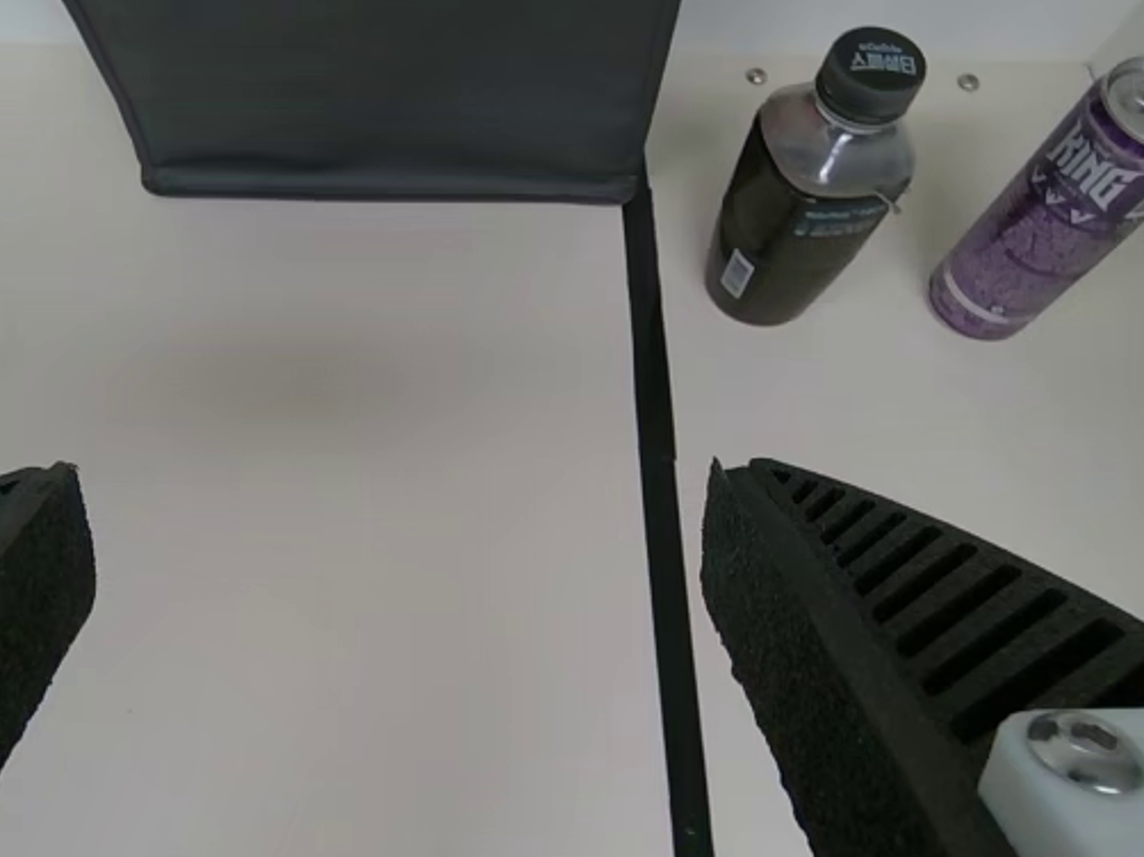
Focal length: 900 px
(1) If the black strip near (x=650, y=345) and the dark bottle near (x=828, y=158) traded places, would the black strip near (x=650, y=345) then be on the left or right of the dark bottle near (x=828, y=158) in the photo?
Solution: Right
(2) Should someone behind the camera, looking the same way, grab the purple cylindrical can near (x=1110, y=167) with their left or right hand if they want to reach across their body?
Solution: Left
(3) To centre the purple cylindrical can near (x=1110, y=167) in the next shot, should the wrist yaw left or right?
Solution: Right
